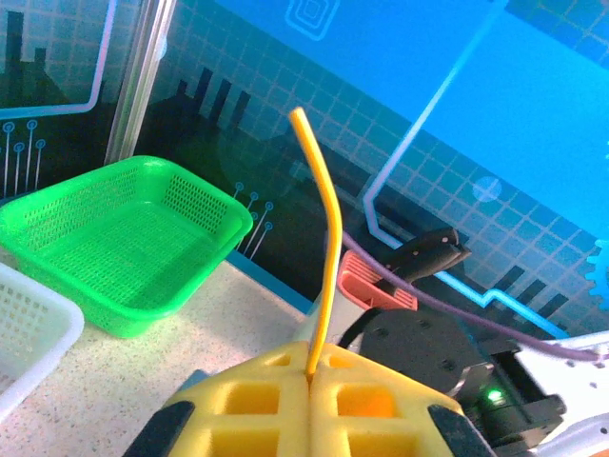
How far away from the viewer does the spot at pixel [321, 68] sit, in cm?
62.0 cm.

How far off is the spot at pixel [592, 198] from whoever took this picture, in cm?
56.2 cm.

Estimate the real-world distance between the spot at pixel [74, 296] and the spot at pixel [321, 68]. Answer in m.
0.501 m.

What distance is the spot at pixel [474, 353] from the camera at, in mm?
201 mm.

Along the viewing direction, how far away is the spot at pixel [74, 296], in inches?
18.2 in.

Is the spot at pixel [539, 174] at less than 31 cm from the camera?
No.

